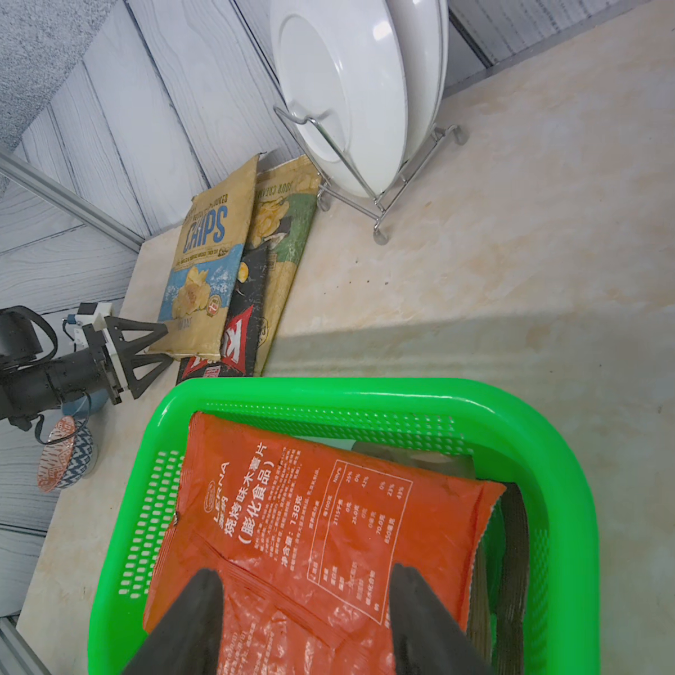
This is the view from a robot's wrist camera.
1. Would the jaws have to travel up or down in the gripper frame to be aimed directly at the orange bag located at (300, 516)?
down
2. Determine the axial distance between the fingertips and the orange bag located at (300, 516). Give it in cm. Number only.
11.9
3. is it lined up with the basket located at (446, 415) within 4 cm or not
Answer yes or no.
No
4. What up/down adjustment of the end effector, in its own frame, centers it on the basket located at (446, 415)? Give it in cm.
down by 3.6
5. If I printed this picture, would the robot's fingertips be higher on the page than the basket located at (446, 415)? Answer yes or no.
No
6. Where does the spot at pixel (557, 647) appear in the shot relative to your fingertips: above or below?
Below
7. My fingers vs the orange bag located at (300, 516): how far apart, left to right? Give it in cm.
left by 0.5
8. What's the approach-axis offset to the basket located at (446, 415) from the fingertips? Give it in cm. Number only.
11.9
